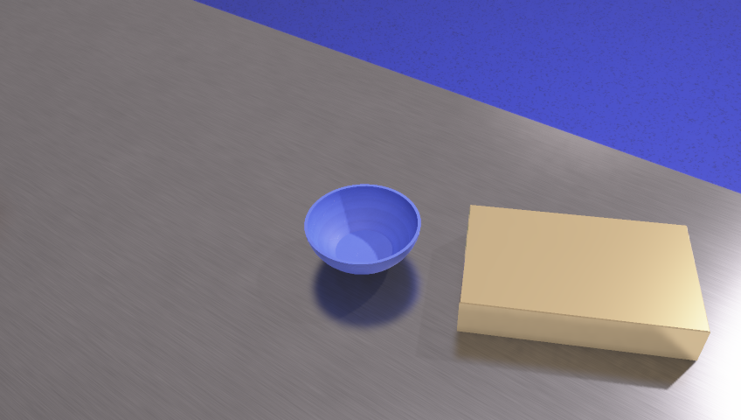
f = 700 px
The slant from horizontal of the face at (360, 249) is 0 deg.
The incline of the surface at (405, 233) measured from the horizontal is 51 deg.
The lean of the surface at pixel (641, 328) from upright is 2 deg.
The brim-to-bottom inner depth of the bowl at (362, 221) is 1.4 in.
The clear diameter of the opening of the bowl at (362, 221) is 3.7 in.
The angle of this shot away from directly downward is 48 deg.
